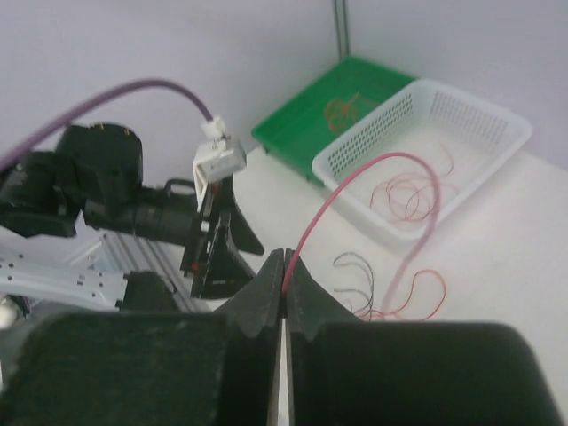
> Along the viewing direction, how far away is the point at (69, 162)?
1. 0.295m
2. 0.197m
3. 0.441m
1.
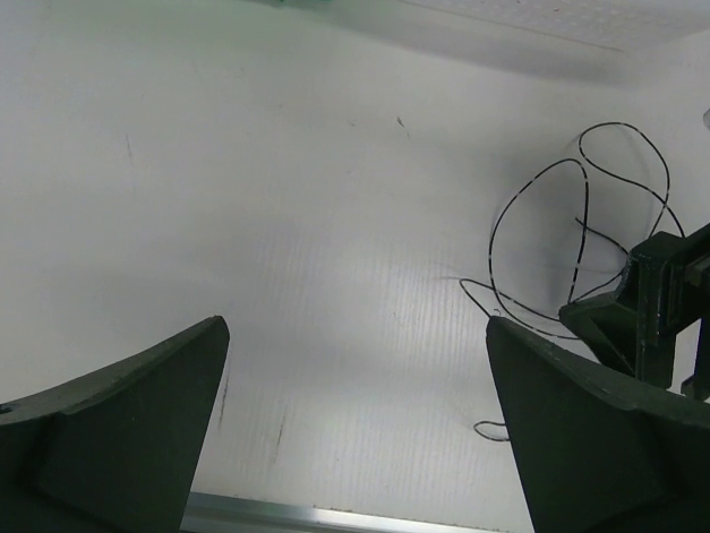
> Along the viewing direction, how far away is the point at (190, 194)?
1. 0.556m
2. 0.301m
2.
